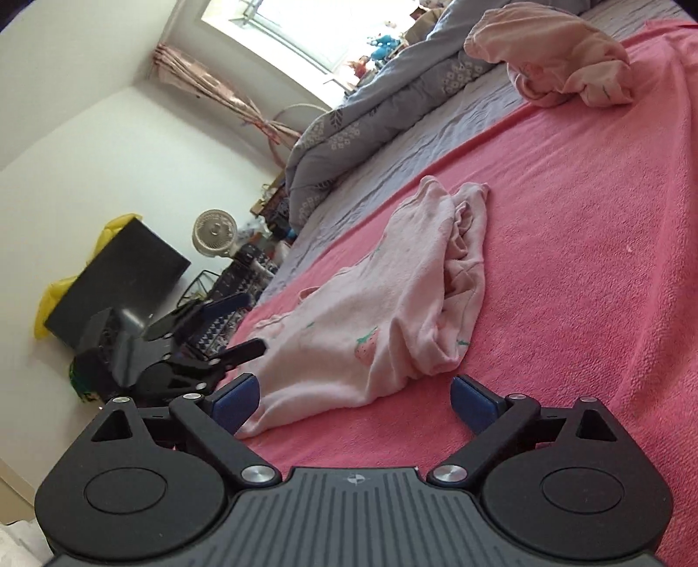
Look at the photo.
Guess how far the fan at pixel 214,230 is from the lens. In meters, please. 1.687 m
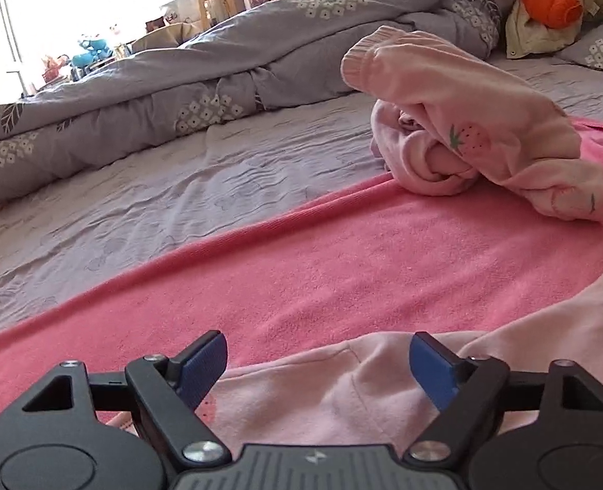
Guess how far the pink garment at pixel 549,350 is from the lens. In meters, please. 0.139 m
